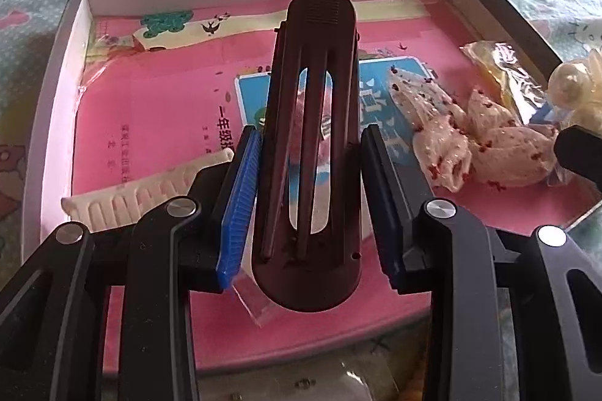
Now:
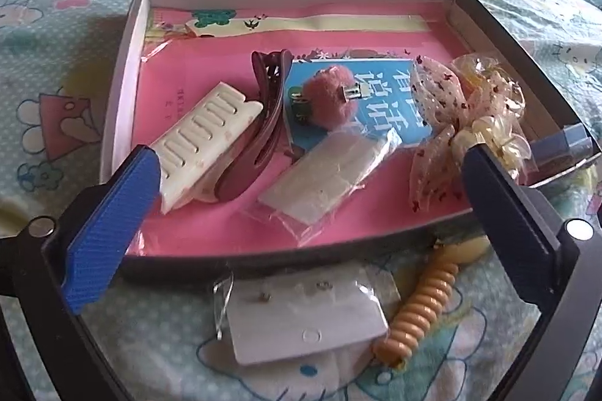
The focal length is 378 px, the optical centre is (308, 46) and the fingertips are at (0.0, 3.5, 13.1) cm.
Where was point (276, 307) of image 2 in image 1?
out of view
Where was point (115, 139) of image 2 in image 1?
[42, 201]
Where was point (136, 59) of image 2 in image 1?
[72, 89]
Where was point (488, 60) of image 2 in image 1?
[498, 47]
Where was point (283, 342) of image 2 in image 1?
out of view
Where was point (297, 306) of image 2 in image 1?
out of view
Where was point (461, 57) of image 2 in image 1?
[467, 46]
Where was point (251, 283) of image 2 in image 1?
[217, 381]
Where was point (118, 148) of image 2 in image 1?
[47, 212]
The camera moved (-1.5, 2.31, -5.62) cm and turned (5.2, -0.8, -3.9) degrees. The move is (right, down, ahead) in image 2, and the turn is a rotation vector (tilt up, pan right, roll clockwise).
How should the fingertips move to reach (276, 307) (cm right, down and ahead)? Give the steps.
Same point in image 1: out of view, so can't triangulate
Estimated depth ≈ 12.9 cm
Right of the camera ≈ -1.3 cm
Down from the camera ≈ 10.8 cm
From the fingertips = (right, down, depth) − fingertips = (-1.3, 10.8, 12.9) − (0.0, 3.5, 13.1) = (-1.3, 7.3, -0.2) cm
If I closed now, would that point be between the fingertips? no
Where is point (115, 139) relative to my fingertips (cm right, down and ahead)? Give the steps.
Same point in image 1: (42, 201)
Lens distortion: too large to triangulate
Estimated depth ≈ 16.3 cm
Right of the camera ≈ -9.4 cm
Down from the camera ≈ 4.5 cm
From the fingertips = (right, down, depth) − fingertips = (-9.4, 4.5, 16.3) − (0.0, 3.5, 13.1) = (-9.4, 1.0, 3.2) cm
If I closed now, would that point be between the fingertips? no
